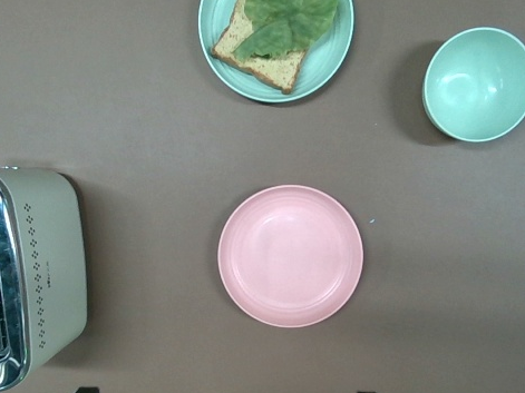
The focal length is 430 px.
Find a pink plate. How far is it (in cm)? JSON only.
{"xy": [290, 256], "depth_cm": 61.3}
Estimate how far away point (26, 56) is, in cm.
58.7
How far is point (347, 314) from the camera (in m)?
0.626
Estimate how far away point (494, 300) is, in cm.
61.4
